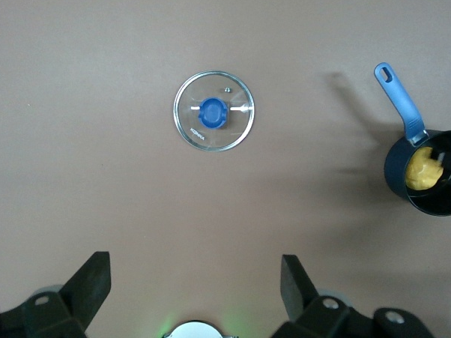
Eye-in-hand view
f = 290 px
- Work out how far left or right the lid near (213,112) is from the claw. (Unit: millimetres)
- Right 9 mm.
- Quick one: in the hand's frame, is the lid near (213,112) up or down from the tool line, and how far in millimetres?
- Up 121 mm.
